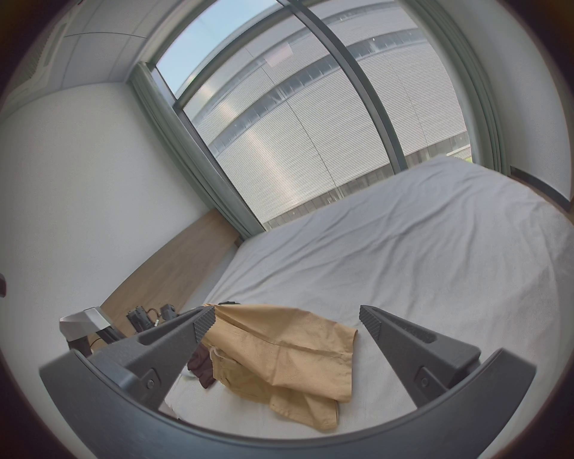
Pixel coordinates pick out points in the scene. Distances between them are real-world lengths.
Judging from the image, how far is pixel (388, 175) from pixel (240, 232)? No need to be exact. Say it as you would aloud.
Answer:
One hundred fifty-one centimetres
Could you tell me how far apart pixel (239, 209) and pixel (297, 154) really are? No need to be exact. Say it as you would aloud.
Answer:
Seventy-four centimetres
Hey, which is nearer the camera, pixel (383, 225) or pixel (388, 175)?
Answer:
Pixel (383, 225)
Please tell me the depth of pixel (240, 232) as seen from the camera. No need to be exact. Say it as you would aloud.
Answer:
One hundred fifty-nine centimetres
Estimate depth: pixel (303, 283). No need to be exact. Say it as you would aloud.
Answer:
Sixty-three centimetres
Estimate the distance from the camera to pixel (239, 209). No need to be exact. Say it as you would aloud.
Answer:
One hundred forty-five centimetres
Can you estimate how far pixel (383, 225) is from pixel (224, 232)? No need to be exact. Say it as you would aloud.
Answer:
One hundred thirty-four centimetres
